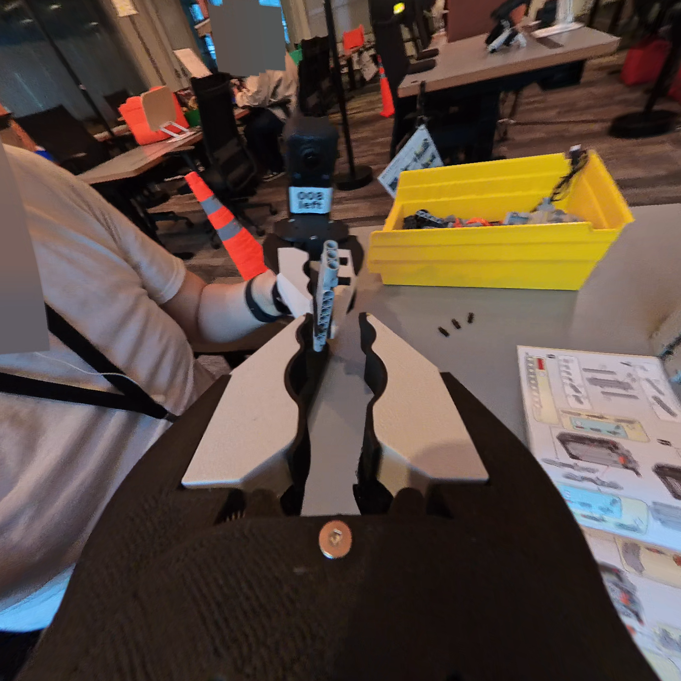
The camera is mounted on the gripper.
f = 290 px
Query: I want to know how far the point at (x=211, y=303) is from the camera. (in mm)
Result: 421 mm.
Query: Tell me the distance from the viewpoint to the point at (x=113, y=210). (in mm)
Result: 349 mm.
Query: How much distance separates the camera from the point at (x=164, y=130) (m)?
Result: 2.298 m.
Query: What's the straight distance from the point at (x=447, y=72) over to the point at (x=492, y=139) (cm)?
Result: 34.3 cm.
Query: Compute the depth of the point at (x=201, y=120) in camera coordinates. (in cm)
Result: 180.8 cm.
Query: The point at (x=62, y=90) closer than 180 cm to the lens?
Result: Nope.
